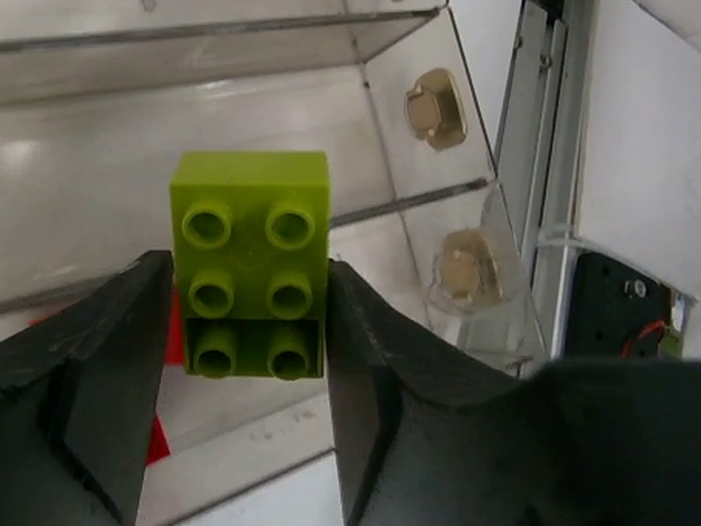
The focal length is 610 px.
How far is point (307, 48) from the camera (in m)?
0.284
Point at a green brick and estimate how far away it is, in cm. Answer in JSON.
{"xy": [248, 211], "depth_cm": 11.9}
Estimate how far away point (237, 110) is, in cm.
28.8
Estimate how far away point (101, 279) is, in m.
0.246
